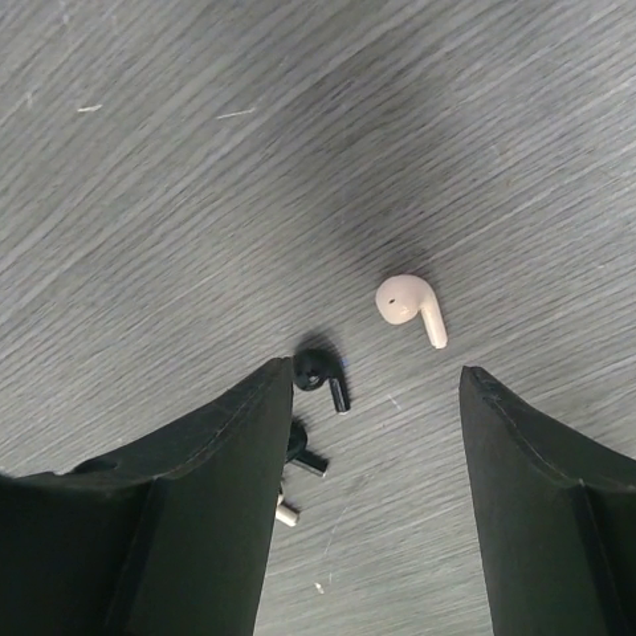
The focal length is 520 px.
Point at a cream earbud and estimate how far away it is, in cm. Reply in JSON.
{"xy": [403, 297], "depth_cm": 16.6}
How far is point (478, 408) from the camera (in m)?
0.119
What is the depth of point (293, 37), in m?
0.143
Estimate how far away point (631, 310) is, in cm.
17.2
